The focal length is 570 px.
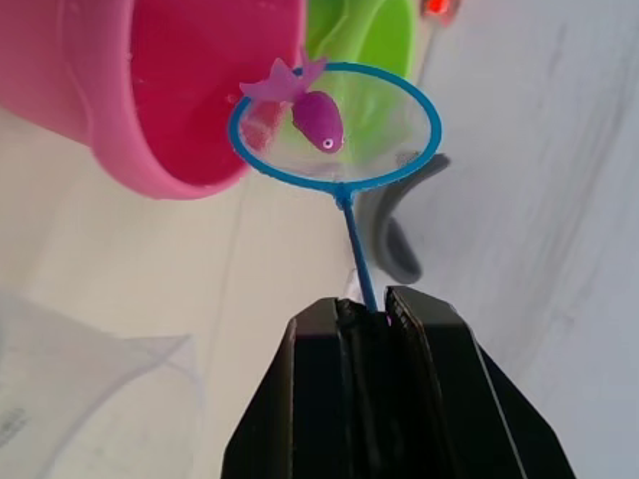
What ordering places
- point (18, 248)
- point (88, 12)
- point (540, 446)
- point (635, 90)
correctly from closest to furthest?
point (540, 446) → point (88, 12) → point (18, 248) → point (635, 90)

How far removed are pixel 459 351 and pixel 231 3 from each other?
0.674 ft

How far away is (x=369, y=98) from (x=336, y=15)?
129 mm

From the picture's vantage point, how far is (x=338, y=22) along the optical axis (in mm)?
310

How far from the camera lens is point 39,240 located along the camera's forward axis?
26.7 centimetres

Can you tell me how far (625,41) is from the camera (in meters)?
0.669

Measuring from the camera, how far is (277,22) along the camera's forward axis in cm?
23.3

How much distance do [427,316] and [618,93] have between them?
2.372ft

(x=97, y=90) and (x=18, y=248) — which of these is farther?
(x=18, y=248)

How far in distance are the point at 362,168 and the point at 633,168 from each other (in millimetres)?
603

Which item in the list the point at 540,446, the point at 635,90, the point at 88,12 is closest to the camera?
the point at 540,446

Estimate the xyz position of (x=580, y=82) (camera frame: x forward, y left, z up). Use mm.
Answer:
(695, -323, 193)

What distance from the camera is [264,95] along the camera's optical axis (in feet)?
0.652

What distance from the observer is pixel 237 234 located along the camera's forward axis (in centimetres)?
44.3

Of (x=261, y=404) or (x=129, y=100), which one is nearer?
(x=261, y=404)

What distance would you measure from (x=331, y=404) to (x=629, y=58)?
74.9 centimetres

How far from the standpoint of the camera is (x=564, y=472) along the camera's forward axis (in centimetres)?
5.9

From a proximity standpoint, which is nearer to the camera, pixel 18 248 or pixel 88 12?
pixel 88 12

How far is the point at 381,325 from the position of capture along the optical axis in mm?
82

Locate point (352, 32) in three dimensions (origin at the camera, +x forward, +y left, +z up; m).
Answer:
(0.309, -0.018, 0.111)

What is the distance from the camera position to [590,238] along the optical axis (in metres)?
0.717

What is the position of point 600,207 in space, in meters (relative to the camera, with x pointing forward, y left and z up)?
(0.705, -0.356, 0.041)

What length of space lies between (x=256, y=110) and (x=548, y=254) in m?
0.645
